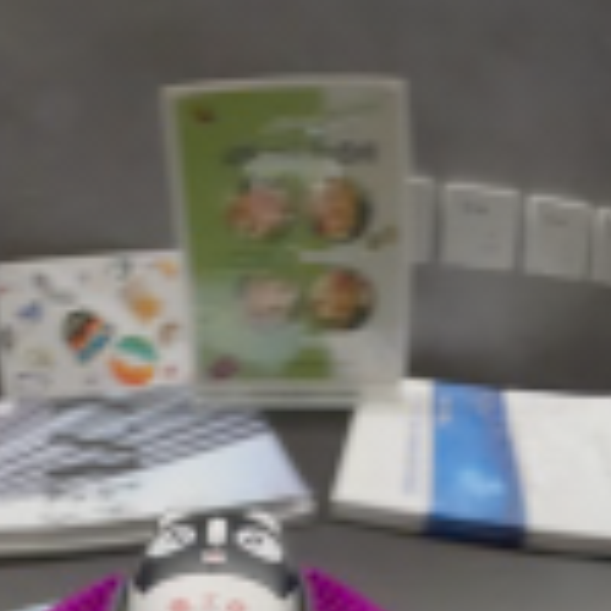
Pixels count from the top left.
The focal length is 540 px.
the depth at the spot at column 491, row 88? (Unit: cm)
52.2 cm
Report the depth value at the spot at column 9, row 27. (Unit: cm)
47.4 cm
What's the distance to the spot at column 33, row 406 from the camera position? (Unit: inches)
19.5 in
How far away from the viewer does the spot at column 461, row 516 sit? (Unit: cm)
36.7 cm
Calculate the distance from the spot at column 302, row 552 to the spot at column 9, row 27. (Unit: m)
0.604 m
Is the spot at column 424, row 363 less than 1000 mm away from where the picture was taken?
Yes
